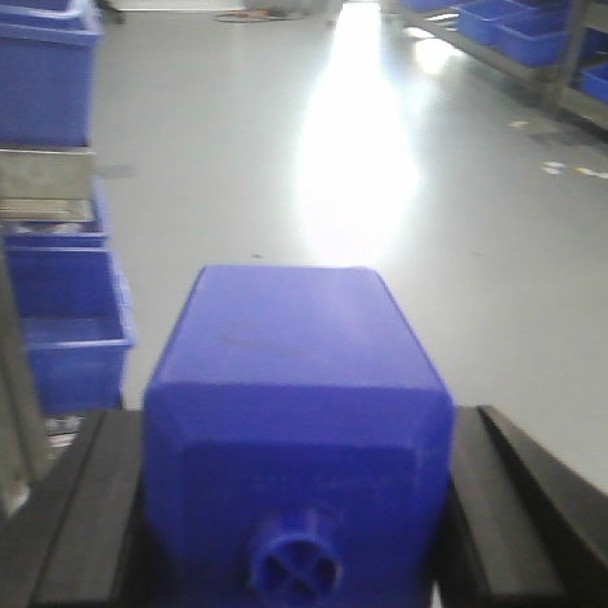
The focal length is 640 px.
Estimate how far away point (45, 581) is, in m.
0.071
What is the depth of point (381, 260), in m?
2.277
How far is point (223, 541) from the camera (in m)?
0.082
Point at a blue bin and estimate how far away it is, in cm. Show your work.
Position in the image: (300, 411)
Edges: (144, 437), (450, 437)
Apparent span = 450 − 144 = 306 px
True span ≈ 3.9 cm
Depth = focal length × true span / apparent span = 640 × 3.9 / 306 = 8.2 cm
